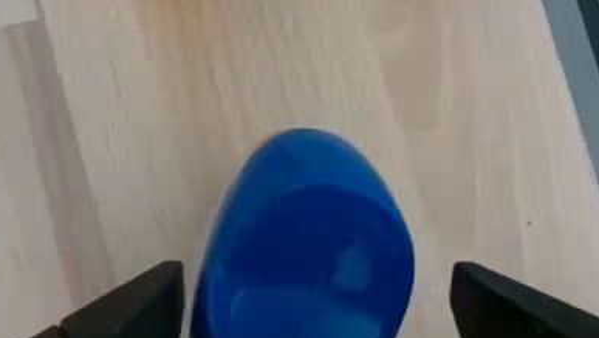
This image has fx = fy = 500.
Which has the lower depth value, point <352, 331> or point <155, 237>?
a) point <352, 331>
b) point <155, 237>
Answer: a)
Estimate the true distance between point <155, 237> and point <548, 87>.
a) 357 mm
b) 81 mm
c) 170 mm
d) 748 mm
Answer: c)
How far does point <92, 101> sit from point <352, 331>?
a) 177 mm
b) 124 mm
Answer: b)
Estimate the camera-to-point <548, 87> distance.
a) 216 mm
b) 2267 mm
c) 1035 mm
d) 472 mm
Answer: a)
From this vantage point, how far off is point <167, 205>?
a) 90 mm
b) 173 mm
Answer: b)
